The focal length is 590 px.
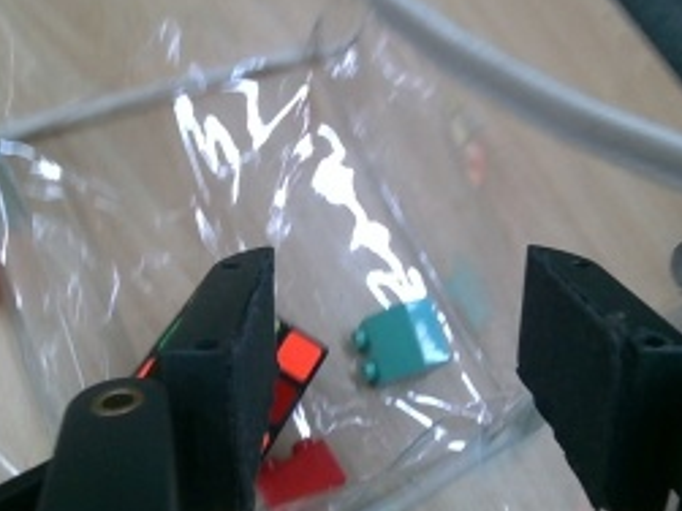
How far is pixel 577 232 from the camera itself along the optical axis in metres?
0.339

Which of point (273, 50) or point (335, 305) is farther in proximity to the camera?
point (273, 50)

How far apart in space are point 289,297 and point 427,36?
193 millimetres

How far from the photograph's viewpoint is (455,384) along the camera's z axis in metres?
0.291

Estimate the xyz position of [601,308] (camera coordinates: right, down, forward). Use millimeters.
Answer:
(34, 7, 77)

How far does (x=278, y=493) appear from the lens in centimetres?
22.8

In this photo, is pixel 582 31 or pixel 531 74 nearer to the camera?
pixel 531 74

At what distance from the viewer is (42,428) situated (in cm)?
25.0

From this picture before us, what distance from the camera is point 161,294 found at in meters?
0.280

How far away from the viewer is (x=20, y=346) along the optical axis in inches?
10.23

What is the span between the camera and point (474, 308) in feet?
1.011

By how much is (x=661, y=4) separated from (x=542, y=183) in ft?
4.423

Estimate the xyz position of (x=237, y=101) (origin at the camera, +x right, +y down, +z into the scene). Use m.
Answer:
(-0.057, -0.085, 0.326)

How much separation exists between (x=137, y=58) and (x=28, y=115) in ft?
0.212

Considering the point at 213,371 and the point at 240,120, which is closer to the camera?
the point at 213,371

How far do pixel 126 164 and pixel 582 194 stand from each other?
0.847 feet

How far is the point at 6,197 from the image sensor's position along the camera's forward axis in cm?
28.2

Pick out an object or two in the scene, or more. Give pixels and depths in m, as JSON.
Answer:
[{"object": "small teal brick", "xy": [403, 341], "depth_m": 0.270}]
